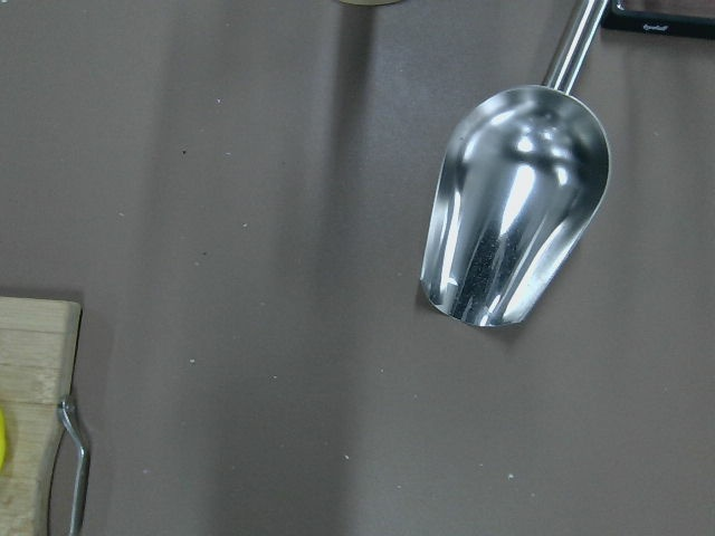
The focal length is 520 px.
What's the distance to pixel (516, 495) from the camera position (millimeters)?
321 millimeters
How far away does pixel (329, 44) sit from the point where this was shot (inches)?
14.4 inches
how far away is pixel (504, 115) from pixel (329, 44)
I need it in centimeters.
13.7 centimeters
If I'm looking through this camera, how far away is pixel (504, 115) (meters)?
0.318 meters
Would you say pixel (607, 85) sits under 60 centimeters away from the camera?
yep
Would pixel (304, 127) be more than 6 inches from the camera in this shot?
yep
